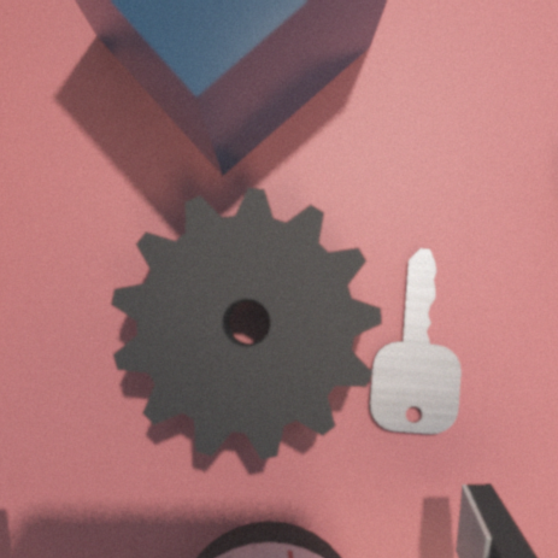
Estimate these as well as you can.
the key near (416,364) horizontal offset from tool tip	0.04 metres to the right
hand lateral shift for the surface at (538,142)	0.08 metres to the right
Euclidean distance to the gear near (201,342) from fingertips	0.04 metres
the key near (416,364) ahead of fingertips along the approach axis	0.03 metres
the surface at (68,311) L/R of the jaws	Left
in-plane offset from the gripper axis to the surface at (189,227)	0.01 metres to the left, then 0.06 metres up
